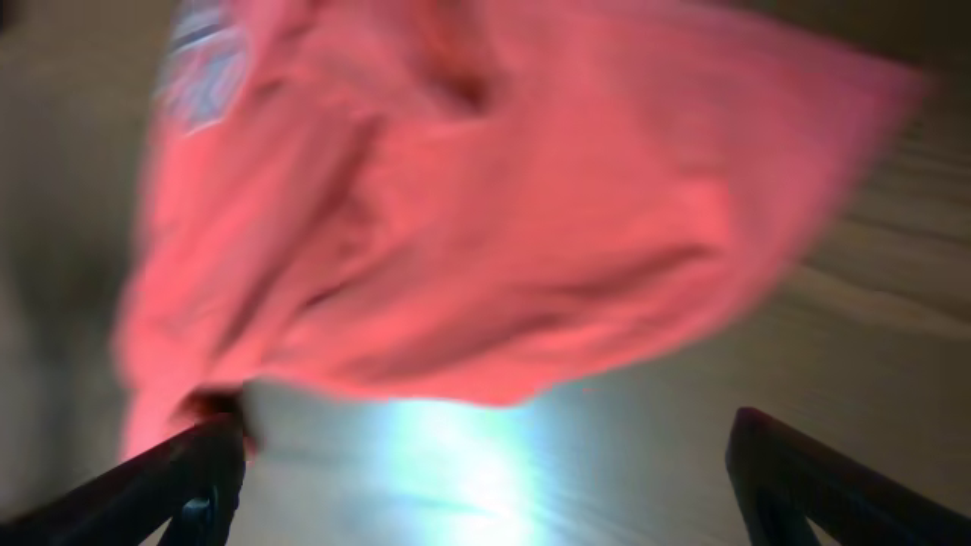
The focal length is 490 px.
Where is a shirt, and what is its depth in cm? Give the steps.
Position in the image: (486, 196)
Edge pixels: (141, 228), (817, 228)
Apparent span = 817 - 141 = 676 px
Physical span ≈ 41.5 cm
Depth = focal length × physical span / apparent span = 490 × 41.5 / 676 = 30.1 cm
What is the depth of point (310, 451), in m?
0.33
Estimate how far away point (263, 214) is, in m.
0.32
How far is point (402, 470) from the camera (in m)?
0.32
